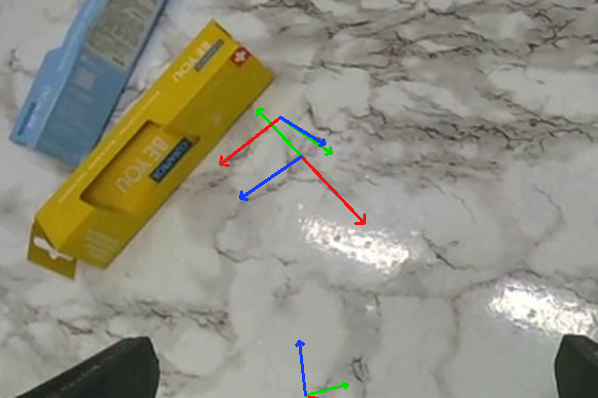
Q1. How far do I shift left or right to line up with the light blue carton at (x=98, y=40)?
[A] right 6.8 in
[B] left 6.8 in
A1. [B] left 6.8 in

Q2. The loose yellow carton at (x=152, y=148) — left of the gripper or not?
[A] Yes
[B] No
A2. [A] Yes

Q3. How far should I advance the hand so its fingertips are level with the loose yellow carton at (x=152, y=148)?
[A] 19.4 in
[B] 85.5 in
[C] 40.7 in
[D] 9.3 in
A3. [D] 9.3 in

